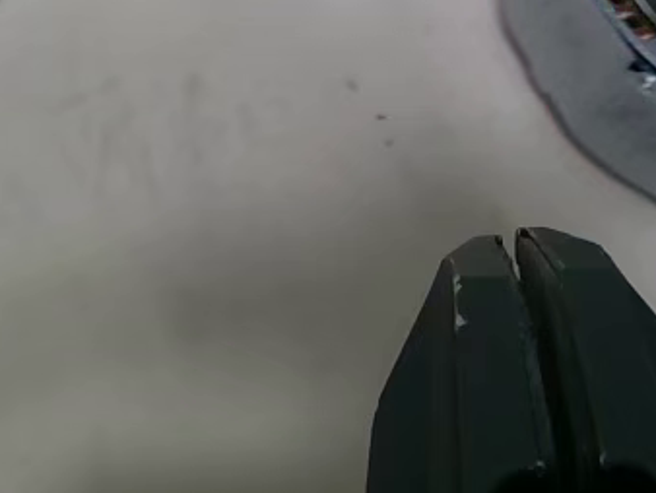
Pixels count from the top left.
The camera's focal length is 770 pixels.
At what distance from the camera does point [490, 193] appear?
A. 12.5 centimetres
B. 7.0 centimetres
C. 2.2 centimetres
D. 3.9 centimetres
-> A
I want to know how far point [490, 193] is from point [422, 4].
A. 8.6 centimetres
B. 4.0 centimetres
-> B
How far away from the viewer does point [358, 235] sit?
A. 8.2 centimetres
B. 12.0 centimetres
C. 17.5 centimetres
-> B
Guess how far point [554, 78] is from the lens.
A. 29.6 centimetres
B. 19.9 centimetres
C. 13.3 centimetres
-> C
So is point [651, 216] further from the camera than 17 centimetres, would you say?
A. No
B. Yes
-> A
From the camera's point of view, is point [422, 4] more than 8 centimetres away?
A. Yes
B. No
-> A
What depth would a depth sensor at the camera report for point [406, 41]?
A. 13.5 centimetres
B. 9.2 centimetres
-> A
